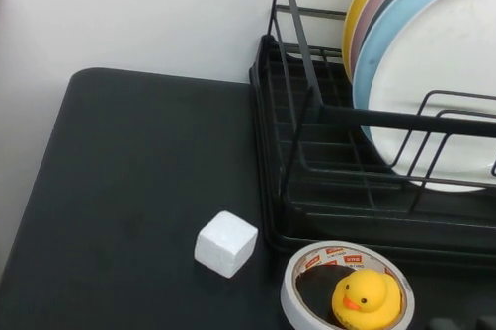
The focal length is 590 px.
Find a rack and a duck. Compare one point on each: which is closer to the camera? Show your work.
Rack: at (329, 188), depth ≈ 54.6 cm
Duck: at (366, 297), depth ≈ 42.0 cm
Compare the depths: 42.0 < 54.6
Closer: duck
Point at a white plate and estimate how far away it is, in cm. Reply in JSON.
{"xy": [484, 40], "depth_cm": 49.1}
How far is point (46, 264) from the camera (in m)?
0.445
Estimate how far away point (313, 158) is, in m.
0.579
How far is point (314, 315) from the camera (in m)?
0.423
